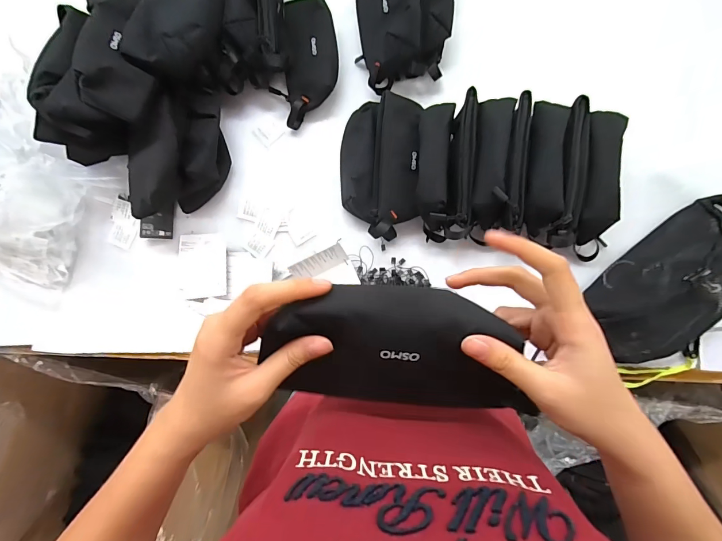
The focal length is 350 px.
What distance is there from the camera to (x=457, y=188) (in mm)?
510

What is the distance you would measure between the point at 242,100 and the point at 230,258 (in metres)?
0.269

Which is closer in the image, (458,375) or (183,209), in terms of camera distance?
(458,375)

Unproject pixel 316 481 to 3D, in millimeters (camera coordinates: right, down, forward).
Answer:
(-26, 123, 205)

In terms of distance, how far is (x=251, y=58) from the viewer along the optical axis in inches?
21.72

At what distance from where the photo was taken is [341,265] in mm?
568

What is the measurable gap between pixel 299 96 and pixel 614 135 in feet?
1.538

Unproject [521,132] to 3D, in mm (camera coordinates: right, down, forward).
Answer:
(223, -192, 489)

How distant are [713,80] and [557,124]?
1.219 feet

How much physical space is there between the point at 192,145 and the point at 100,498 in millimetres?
484

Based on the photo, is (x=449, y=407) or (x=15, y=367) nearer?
(x=449, y=407)

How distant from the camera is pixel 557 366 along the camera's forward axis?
22.3cm

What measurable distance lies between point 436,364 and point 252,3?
1.854ft

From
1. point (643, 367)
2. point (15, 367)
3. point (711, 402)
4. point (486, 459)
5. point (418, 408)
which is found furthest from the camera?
point (15, 367)

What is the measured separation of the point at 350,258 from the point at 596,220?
0.357 m

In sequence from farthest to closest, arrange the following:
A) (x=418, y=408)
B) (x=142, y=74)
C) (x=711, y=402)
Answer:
(x=711, y=402), (x=142, y=74), (x=418, y=408)

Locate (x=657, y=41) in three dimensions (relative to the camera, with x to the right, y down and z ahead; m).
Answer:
(0.539, -0.416, 0.639)

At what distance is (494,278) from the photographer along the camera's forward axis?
0.256m

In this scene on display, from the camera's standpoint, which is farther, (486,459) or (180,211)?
(180,211)

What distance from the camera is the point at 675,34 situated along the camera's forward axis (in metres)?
0.627

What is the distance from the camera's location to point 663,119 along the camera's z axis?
1.965 feet

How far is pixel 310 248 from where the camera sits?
1.917 feet

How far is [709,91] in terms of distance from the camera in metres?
0.605
